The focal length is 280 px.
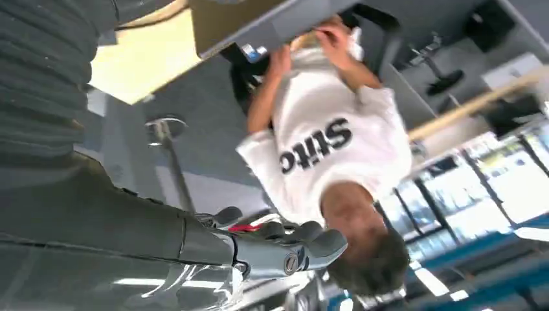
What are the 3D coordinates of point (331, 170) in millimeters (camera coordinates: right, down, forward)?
(159, 38, 795)

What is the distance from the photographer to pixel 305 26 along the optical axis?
0.610 metres

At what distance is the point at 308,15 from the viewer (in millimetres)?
585

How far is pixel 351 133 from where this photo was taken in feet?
2.638

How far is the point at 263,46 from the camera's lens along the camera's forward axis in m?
0.603

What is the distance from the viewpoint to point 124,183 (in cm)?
140.4

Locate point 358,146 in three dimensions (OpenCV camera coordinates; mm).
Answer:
(237, -30, 796)

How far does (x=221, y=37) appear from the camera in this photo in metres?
0.229

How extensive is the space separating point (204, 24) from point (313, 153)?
2.062 feet

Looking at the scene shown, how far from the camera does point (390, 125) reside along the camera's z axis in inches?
31.32

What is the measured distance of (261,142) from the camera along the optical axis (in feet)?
3.019

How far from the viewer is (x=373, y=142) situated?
2.605 ft

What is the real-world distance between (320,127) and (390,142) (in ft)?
0.666

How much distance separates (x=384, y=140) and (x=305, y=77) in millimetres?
308

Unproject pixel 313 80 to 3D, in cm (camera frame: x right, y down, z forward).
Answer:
(12.1, -24.1, 87.8)
